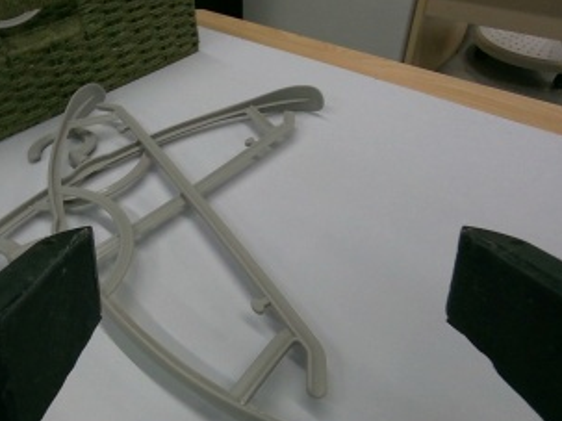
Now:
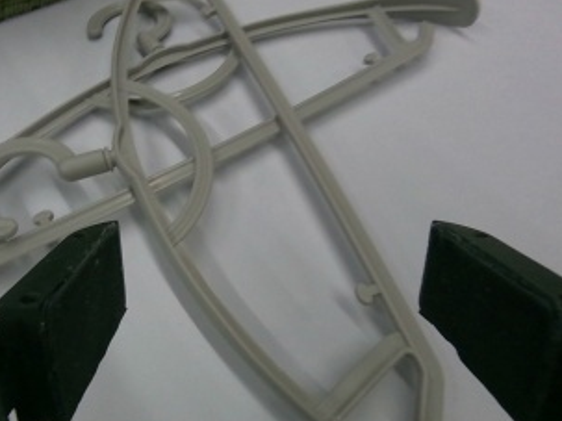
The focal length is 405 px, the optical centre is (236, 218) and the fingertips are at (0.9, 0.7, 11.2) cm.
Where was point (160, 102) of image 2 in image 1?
[90, 198]
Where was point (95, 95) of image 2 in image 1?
[37, 202]
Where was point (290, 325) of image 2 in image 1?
[205, 342]
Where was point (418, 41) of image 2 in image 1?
[283, 125]
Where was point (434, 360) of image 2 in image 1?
[316, 341]
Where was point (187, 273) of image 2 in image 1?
[118, 316]
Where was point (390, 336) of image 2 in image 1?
[281, 332]
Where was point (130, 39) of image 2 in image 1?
[63, 156]
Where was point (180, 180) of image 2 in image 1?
[109, 253]
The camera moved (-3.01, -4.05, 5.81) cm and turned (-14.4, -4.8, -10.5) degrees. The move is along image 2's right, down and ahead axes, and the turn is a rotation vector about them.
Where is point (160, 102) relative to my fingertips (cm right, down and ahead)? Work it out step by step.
In image 1: (90, 198)
Lens distortion: small
With the camera's turn undone = (90, 198) rotated by (14.4, 4.8, 10.5) degrees = (136, 70)
Shift in y = 70 - 102 = -32 px
Pixels from centre = 70 - 218 = -148 px
Depth = (focal length * move down - pixels from centre * move ahead) / shift = (405 * (-4.05) - (-148) * 5.81) / (-32) = (-1640.25 - (-859.88)) / (-32) = -780.37 / (-32) = 24.4 cm
Right of the camera = (x - centre x) * depth / focal length = (160 - 236) * 24.4 / 405 = -4.6 cm
Down from the camera = (y - centre y) * depth / focal length = (102 - 218) * 24.4 / 405 = -7.0 cm
From the fingertips = (right, down, depth) - fingertips = (-4.6, -7.0, 24.4) - (0.9, 0.7, 11.2) = (-5.5, -7.7, 13.2) cm
Between the fingers? no
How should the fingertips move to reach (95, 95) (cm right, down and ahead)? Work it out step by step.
In image 1: (37, 202)
Lens distortion: small
With the camera's turn undone = (37, 202) rotated by (14.4, 4.8, 10.5) degrees = (84, 66)
Shift in y = 66 - 95 = -29 px
Pixels from centre = 66 - 218 = -152 px
Depth = (focal length * move down - pixels from centre * move ahead) / shift = (405 * (-4.05) - (-152) * 5.81) / (-29) = (-1640.25 - (-883.12)) / (-29) = -757.13 / (-29) = 26.1 cm
Right of the camera = (x - centre x) * depth / focal length = (95 - 236) * 26.1 / 405 = -9.1 cm
Down from the camera = (y - centre y) * depth / focal length = (95 - 218) * 26.1 / 405 = -7.9 cm
From the fingertips = (right, down, depth) - fingertips = (-9.1, -7.9, 26.1) - (0.9, 0.7, 11.2) = (-10.0, -8.6, 14.9) cm
Between the fingers? no
